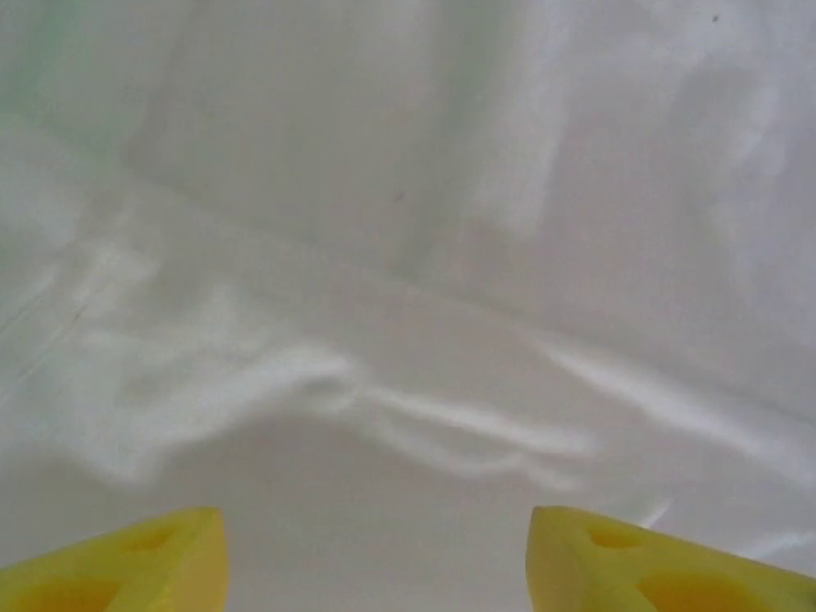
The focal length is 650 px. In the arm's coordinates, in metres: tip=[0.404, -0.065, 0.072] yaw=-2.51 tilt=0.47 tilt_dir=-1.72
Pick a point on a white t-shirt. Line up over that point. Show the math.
White t-shirt: pixel (398, 232)
Going straight down, the gripper lands at: (296, 431)
Error right in the image: about 0.023 m
Error up in the image: about 0.042 m
Image right, in the arm's axes = (cos(yaw), sin(yaw)) = (cos(-2.51), sin(-2.51)) = (-0.807, -0.590)
Image up, in the arm's axes = (-sin(yaw), cos(yaw)) = (0.590, -0.807)
Move = error right * image right + error up * image up = 0.023 * (-0.807, -0.590) + 0.042 * (0.590, -0.807) = (0.006, -0.047) m
Goal = tip + move = (0.404, -0.065) + (0.006, -0.047) = (0.410, -0.112) m
Distance to move = sqrt(0.006^2 + (-0.047)^2) = 0.047 m
Lined up before moving (within 0.02 m)? 0.047 >= 0.02, so no
